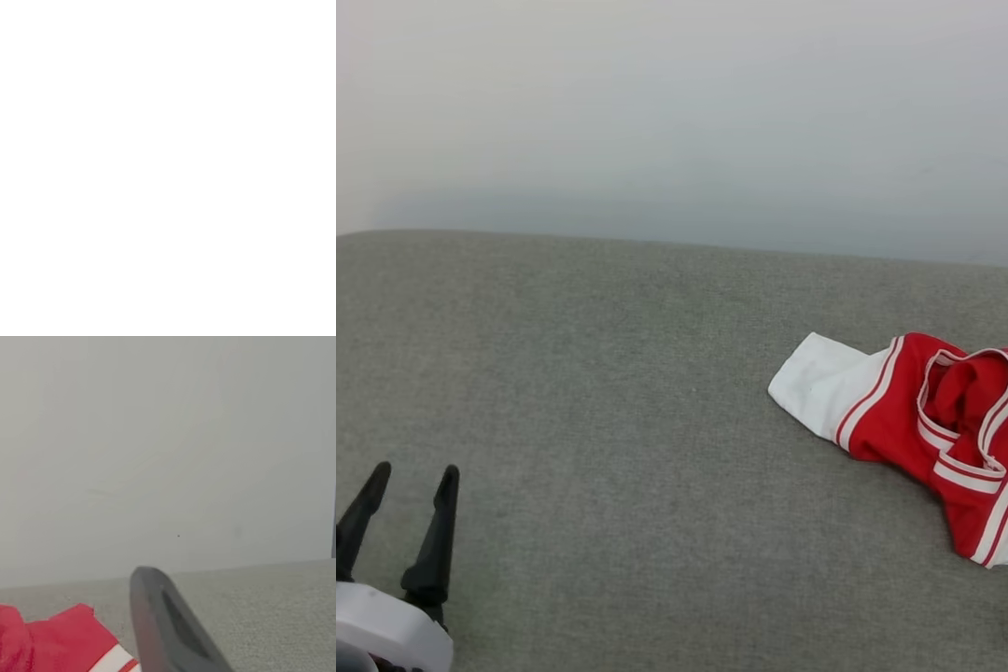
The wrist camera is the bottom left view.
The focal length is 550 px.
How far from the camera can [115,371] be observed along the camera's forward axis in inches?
21.02

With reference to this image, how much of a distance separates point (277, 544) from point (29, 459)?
277mm

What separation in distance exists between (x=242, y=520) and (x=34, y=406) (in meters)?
0.249

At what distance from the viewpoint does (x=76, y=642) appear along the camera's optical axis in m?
0.260

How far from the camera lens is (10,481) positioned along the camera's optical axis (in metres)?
0.559

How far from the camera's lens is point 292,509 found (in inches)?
24.61

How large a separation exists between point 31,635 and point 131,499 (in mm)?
334

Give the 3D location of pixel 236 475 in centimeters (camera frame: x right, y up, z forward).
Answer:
(6.5, 2.9, 59.8)

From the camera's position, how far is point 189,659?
0.083m

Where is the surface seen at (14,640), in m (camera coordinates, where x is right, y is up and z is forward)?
(-0.068, -0.062, 0.242)

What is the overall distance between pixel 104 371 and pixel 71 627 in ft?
1.063

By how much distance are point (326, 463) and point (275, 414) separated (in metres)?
0.077

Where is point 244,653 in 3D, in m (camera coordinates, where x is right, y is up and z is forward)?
(0.044, -0.092, 0.367)

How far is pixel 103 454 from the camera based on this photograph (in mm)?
564

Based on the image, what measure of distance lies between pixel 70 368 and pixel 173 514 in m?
0.188

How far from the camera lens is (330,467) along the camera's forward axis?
614 millimetres

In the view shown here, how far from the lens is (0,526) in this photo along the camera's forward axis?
0.577m

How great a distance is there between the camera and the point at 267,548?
63.6 centimetres
